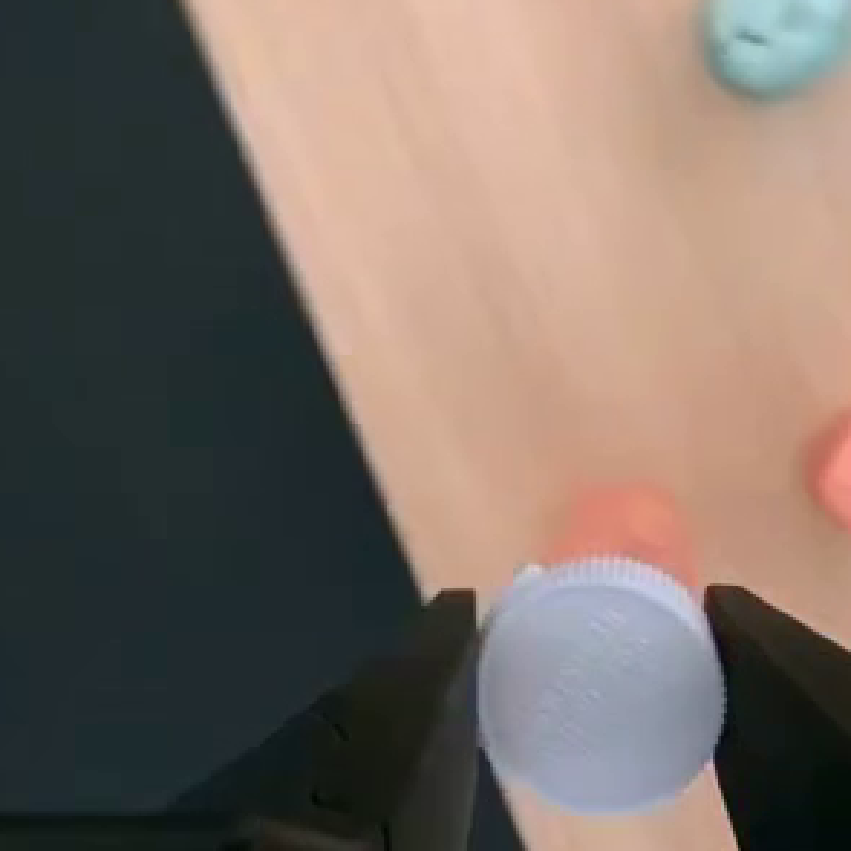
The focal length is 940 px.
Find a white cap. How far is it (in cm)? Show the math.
Position in the image: (601, 699)
Endpoints: (600, 558), (600, 812)
Size in the image = 812 - 558 = 254 px
True size: about 2.6 cm
Depth = focal length * true size / size in the image = 940 * 2.6 / 254 = 9.6 cm
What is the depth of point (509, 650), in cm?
9.5
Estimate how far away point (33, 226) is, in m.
0.165
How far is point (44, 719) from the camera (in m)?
0.179
